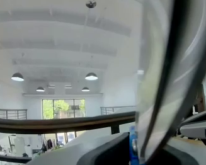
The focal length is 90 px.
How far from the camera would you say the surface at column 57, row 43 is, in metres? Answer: That's 4.428 m.
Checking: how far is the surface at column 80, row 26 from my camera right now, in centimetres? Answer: The surface at column 80, row 26 sits about 380.5 cm away.
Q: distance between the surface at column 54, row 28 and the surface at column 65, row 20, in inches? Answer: Best guess: 24.2 in.
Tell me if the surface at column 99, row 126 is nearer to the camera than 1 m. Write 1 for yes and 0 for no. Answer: 1
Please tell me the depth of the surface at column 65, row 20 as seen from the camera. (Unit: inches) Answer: Close to 136.2 in.
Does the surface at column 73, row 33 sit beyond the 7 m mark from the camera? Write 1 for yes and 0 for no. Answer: 0
